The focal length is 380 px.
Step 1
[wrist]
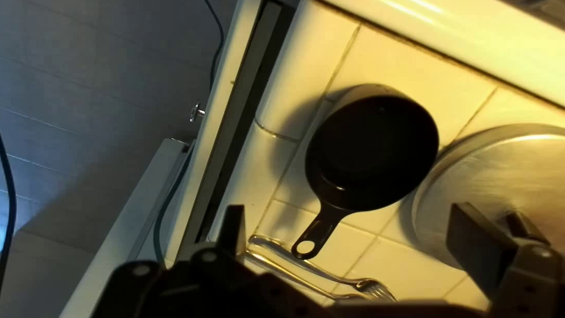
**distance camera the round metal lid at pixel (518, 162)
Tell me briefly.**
Approximately 28.8 cm.

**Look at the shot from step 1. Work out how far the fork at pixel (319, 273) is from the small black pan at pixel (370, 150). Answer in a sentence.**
The distance is about 17.7 cm.

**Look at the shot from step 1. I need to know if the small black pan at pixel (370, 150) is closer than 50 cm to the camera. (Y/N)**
Y

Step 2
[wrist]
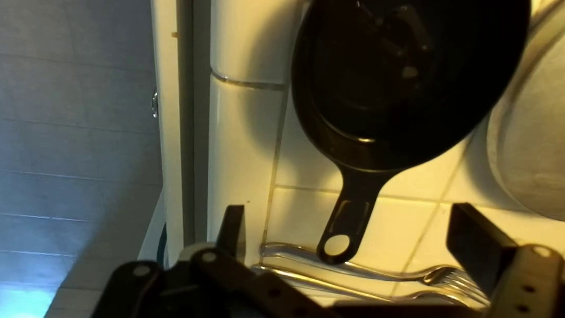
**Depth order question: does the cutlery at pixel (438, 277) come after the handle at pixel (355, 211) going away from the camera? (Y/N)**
Y

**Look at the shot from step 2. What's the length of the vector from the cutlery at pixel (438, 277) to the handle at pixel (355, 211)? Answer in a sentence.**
It's about 13.7 cm.

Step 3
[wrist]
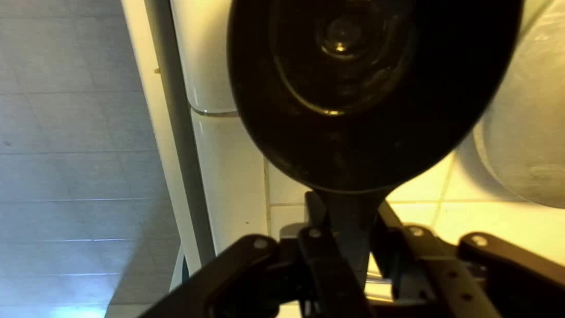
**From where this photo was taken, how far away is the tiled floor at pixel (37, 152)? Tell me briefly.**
Roughly 131.0 cm from the viewpoint.

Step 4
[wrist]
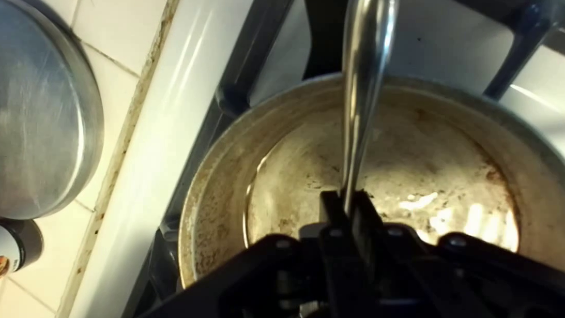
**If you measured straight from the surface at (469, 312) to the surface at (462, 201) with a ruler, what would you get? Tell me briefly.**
Approximately 10.9 cm.

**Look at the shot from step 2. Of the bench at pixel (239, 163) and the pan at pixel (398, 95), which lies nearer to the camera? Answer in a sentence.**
I'd say the pan.

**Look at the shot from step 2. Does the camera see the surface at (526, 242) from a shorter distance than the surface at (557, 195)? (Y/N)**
N

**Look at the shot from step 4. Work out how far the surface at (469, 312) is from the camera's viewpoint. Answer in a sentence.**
The depth is 8.1 cm.

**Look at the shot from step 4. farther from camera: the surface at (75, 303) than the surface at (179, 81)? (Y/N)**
Y

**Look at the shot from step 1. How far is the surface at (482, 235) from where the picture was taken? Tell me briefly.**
About 13.3 cm from the camera.

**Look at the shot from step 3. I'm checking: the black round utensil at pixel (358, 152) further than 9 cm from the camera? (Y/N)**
Y

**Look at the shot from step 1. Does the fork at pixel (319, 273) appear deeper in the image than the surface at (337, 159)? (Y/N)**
Y

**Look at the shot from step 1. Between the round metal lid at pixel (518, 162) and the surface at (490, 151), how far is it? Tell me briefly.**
About 2.5 cm, straight-line.

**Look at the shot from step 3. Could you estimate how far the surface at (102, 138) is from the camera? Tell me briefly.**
128.5 cm or so.

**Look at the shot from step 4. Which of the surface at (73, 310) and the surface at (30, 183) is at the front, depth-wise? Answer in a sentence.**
The surface at (30, 183) is the nearer one.

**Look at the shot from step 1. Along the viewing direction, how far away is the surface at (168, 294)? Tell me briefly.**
About 10.7 cm from the camera.

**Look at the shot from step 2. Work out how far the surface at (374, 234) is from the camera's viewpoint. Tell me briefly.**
Roughly 26.5 cm.

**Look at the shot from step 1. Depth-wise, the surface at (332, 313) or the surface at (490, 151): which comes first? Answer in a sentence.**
The nearer one is the surface at (332, 313).

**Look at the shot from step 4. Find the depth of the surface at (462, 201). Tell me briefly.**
Approximately 18.0 cm.

